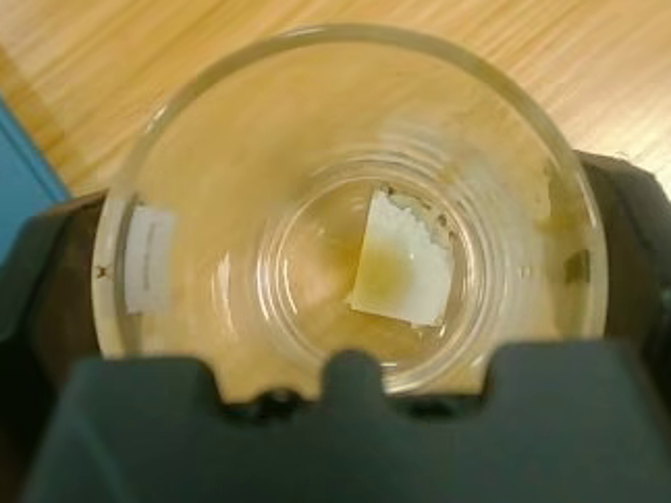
distance camera the spot at pixel [179, 25]
(Unit: inches) No need to be exact. Answer in JSON. -> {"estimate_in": 7}
please estimate depth for the spot at pixel [136, 134]
(Unit: inches) No need to be exact. Answer in JSON. -> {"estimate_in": 7}
Estimate how far from the lens the spot at pixel [426, 1] is. (Unit: inches) No need to be exact. Answer in JSON. -> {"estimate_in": 7}
